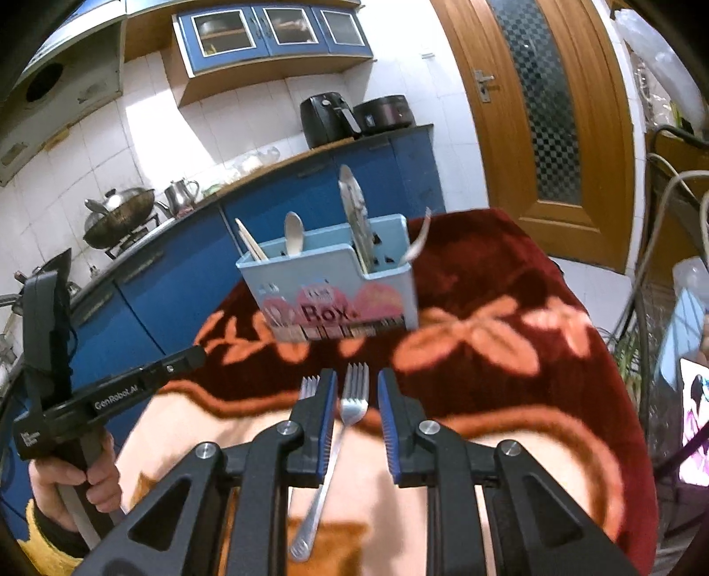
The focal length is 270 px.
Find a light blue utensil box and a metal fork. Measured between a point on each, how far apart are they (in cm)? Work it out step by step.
Light blue utensil box: pixel (313, 294), depth ≈ 28.0 cm
Metal fork: pixel (355, 395), depth ≈ 23.3 cm
Offset across the image ≈ 10.0 cm
Depth offset = 28.0 - 23.3 = 4.7 cm
Distance = √(offset across the image² + depth offset²) = √(10.0² + 4.7²) = 11.0 cm
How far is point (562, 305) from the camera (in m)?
0.238
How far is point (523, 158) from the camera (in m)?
1.014
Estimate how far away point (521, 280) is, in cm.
28.6
